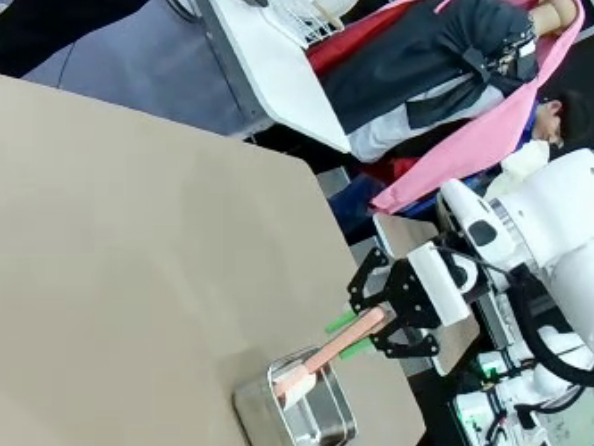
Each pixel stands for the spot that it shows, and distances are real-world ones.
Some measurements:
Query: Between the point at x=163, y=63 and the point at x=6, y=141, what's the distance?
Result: Approximately 2.69 metres.
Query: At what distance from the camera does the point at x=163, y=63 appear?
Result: Approximately 3.09 metres.
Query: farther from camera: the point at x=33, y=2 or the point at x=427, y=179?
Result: The point at x=427, y=179.
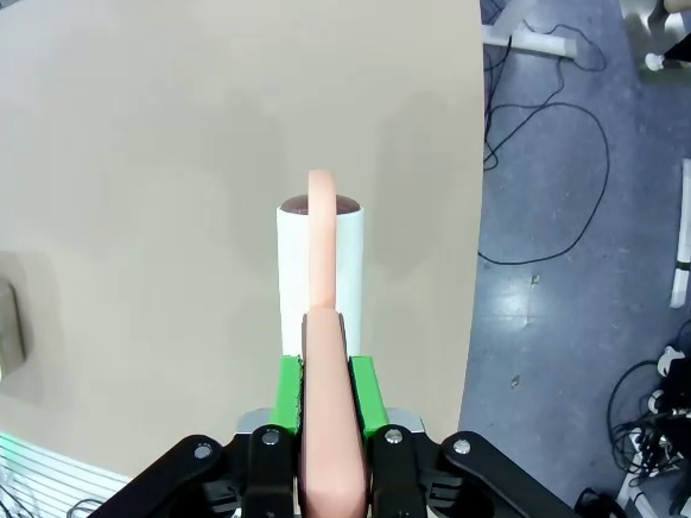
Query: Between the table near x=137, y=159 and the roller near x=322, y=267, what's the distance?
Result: Approximately 0.28 metres.
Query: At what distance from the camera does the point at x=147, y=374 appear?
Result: Approximately 0.40 metres.
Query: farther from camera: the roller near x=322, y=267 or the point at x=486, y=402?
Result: The point at x=486, y=402.
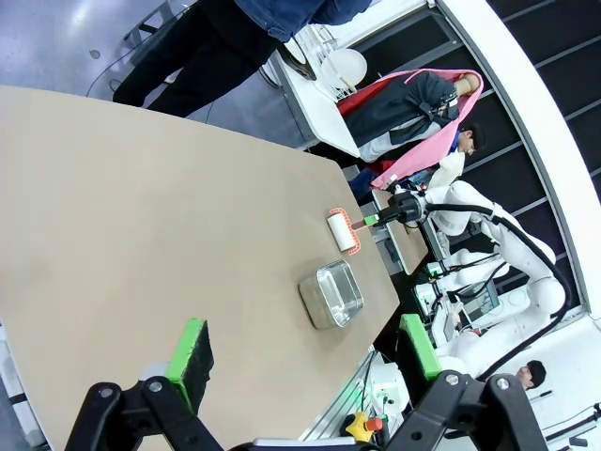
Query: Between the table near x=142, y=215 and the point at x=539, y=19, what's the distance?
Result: Approximately 5.55 metres.
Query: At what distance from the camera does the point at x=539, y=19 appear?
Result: Approximately 3.32 metres.
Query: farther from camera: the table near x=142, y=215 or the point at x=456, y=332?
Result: The point at x=456, y=332.
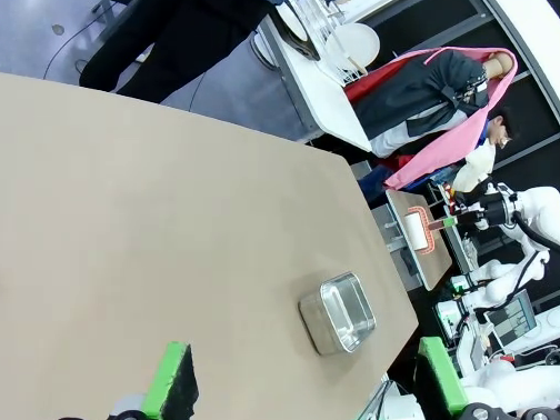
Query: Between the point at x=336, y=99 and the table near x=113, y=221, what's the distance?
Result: Approximately 1.36 metres.
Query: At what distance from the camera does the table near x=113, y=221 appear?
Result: Approximately 0.44 metres.
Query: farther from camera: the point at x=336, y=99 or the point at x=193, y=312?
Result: The point at x=336, y=99.
